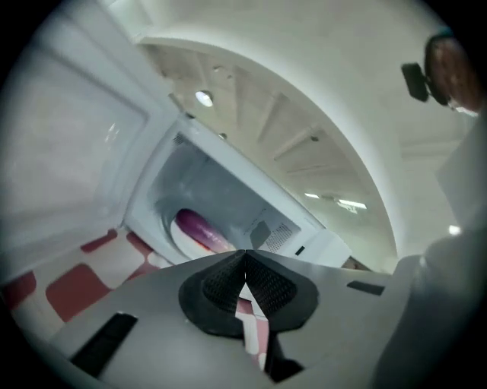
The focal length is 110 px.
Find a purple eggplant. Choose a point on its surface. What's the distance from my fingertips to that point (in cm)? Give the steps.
Where the fingertips would meet: pixel (251, 246), depth ~ 11.0 cm
Purple eggplant: pixel (190, 222), depth ~ 22.0 cm
Ahead = object depth - fingertip depth = 22.0 - 11.0 = 11.0 cm
Right of the fingertips ~ -11.6 cm
Down from the fingertips ~ 0.4 cm
Straight-line distance = sqrt(ahead**2 + right**2 + down**2) = sqrt(11.0**2 + (-11.6)**2 + 0.4**2) = 16.0 cm
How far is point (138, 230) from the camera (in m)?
0.169
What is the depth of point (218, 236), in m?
0.244
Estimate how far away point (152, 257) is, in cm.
17.9
